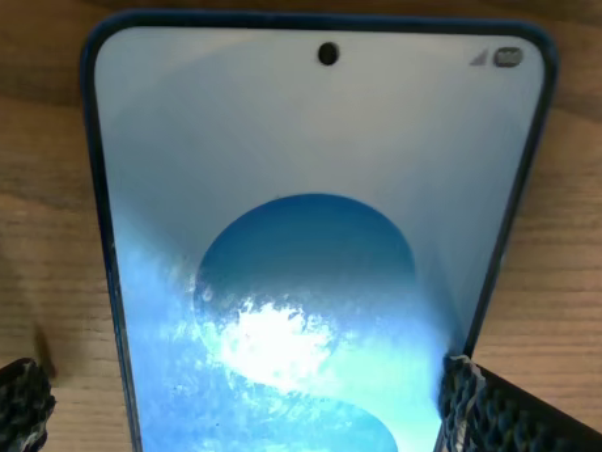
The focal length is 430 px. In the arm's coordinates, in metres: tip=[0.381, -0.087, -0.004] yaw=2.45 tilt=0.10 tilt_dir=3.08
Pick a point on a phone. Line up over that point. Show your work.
Phone: at (313, 236)
Where the gripper would land: (245, 380)
Error right in the image ≈ 0.013 m
Error up in the image ≈ 0.036 m
Image right, in the arm's axes = (cos(yaw), sin(yaw)) = (cos(2.45), sin(2.45)) = (-0.770, 0.638)
Image up, in the arm's axes = (-sin(yaw), cos(yaw)) = (-0.638, -0.770)
Move = error right × image right + error up × image up = 0.013 × (-0.770, 0.638) + 0.036 × (-0.638, -0.770) = (-0.033, -0.019) m
Goal = tip + move = (0.381, -0.087) + (-0.033, -0.019) = (0.348, -0.106) m
Length of the move = √((-0.033)² + (-0.019)²) = 0.038 m
Already lined up (within 0.02 m)? 0.038 ≥ 0.02, so no
